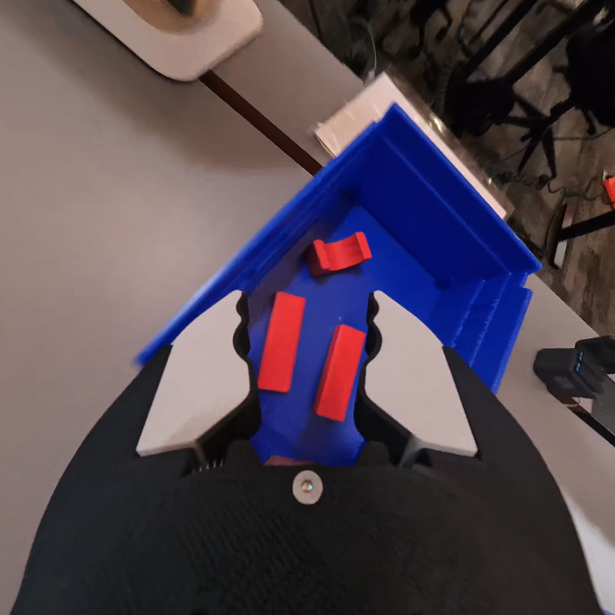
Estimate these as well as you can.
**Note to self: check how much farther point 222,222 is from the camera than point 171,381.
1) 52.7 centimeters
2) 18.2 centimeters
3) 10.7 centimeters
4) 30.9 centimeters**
2

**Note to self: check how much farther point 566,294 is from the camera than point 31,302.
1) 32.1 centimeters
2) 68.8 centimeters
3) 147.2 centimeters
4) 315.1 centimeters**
3

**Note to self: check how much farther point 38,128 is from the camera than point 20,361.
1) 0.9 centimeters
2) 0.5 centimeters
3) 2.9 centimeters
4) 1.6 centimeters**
3

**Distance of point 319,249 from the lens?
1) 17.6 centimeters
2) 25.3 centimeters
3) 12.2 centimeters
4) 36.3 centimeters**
2

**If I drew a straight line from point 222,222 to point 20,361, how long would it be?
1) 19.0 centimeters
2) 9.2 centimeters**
1

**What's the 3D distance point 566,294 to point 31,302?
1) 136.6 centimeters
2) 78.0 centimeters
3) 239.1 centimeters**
3

